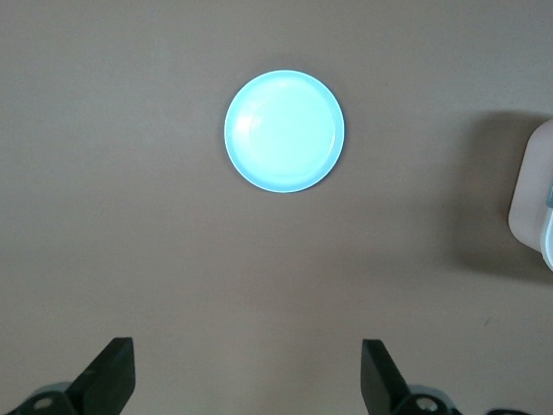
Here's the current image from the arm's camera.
Q1. Could you estimate how far the spot at (179, 198) is from the camera?
a. 1059mm b. 635mm
A1. b

Q2. Let me know the depth of the blue plate at (284, 130).
a. 602mm b. 1027mm c. 353mm
A2. a

Q3. What's the camera depth reading for the spot at (295, 285)?
a. 1352mm b. 644mm c. 5958mm d. 2839mm
A3. b

Q4. The blue plate at (284, 130) from the spot at (295, 285), distance?
a. 531mm b. 253mm c. 2340mm d. 1115mm
A4. b

Q5. Let me know whether the spot at (391, 212) is farther from the camera than 1000mm.
a. Yes b. No
A5. b

Q6. Range to the spot at (39, 258)?
a. 337mm b. 171mm c. 87mm d. 664mm
A6. d

